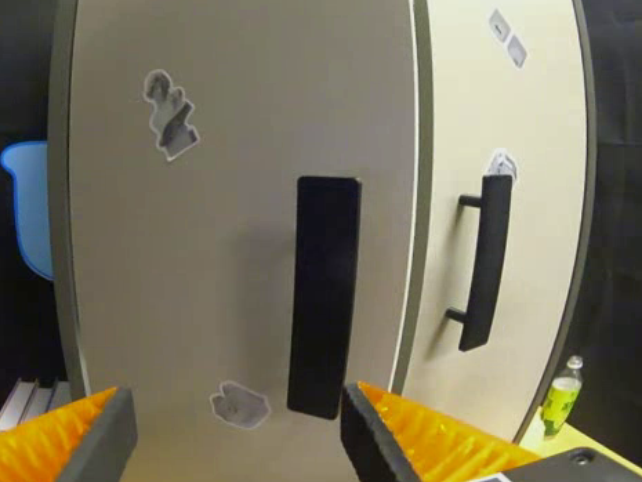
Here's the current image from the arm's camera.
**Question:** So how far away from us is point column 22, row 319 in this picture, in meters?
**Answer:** Around 0.777 m

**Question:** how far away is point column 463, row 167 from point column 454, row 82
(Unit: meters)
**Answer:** Around 0.050 m

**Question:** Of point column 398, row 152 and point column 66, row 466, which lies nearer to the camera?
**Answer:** Point column 66, row 466

